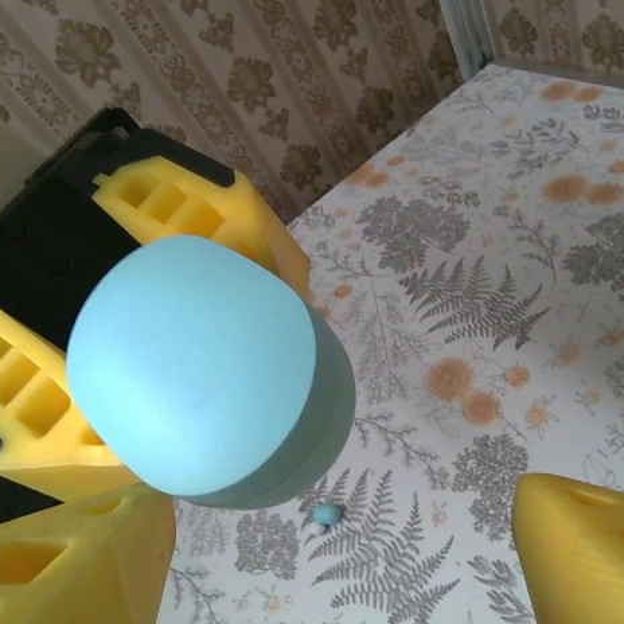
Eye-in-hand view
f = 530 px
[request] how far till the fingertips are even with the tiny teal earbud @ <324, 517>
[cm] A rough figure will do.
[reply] Around 23 centimeters.
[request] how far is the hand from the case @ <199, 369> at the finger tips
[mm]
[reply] Around 35 millimeters.
